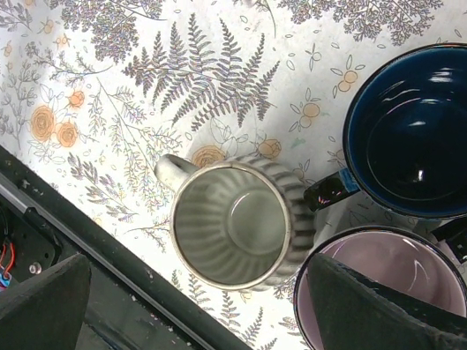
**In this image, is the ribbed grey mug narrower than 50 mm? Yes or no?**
no

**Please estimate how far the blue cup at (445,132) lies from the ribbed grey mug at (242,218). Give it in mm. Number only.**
159

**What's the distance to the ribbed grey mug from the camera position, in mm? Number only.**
327

